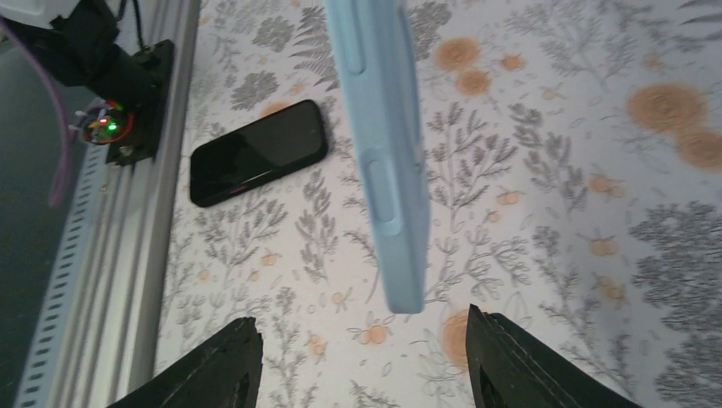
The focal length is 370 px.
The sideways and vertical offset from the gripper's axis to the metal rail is 25.8 centimeters left and 20.1 centimeters down.
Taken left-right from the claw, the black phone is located 9.4 centimeters left.
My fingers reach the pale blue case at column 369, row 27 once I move 0.1 centimeters left, 7.3 centimeters up and 1.7 centimeters forward.
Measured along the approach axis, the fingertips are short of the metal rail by 16.0 centimeters.
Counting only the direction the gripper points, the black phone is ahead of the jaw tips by 27.8 centimeters.
